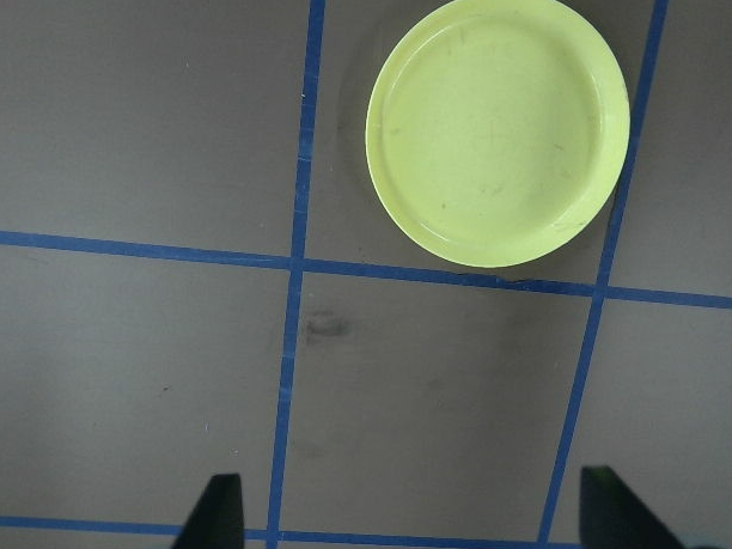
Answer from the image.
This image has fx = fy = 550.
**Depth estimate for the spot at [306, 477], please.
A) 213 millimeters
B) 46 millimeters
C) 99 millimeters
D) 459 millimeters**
D

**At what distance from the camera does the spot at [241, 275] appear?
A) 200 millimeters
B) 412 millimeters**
B

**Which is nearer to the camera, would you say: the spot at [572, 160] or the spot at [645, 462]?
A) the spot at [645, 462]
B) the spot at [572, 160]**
B

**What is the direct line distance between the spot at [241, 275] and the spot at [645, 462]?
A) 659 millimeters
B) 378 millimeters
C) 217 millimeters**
B

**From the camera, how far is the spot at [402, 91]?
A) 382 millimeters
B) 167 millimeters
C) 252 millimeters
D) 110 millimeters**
A

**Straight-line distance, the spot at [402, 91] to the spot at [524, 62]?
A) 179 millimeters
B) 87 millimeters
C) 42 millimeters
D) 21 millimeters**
B

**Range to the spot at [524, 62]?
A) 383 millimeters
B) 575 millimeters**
A

